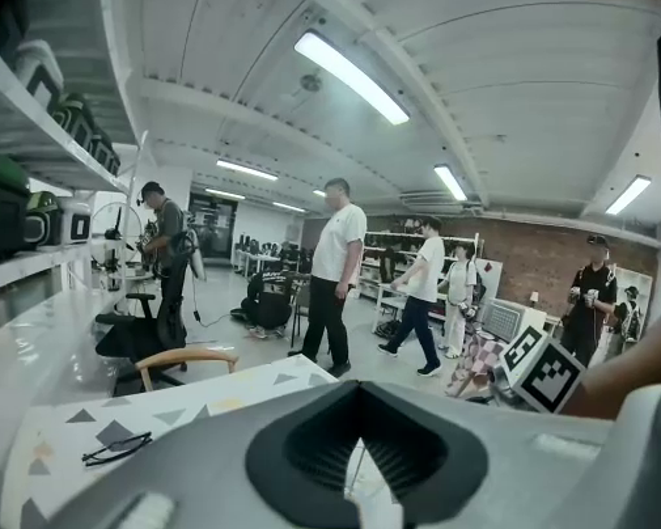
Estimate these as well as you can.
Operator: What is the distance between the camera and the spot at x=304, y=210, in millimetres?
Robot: 5214 millimetres
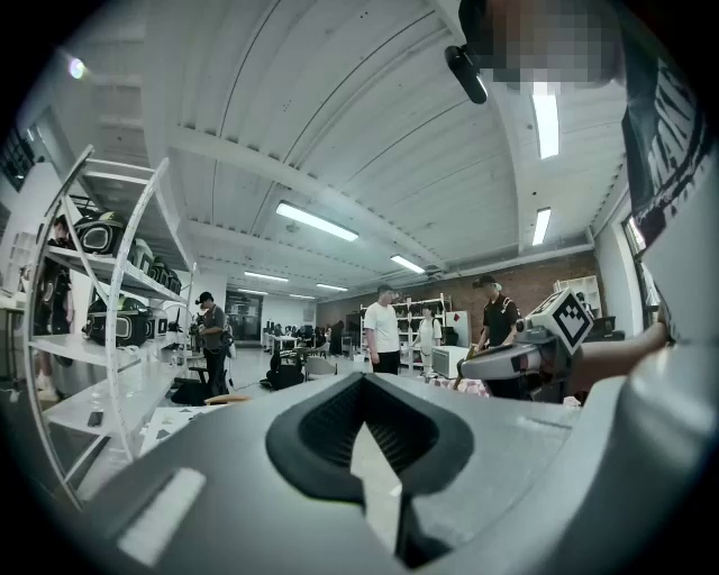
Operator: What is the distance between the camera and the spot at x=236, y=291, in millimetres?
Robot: 4869 millimetres
